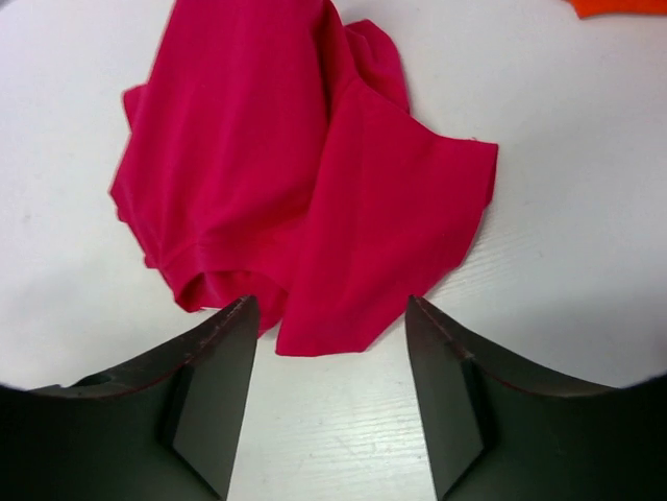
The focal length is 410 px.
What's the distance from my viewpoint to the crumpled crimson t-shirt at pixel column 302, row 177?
That's 276 mm.
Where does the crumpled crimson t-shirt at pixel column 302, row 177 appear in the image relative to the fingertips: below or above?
In the image, the crumpled crimson t-shirt at pixel column 302, row 177 is above the fingertips.
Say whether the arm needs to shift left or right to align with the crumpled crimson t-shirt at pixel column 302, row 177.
The crumpled crimson t-shirt at pixel column 302, row 177? left.
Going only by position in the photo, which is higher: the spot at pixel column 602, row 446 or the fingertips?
In the photo, the fingertips appear higher than the spot at pixel column 602, row 446.
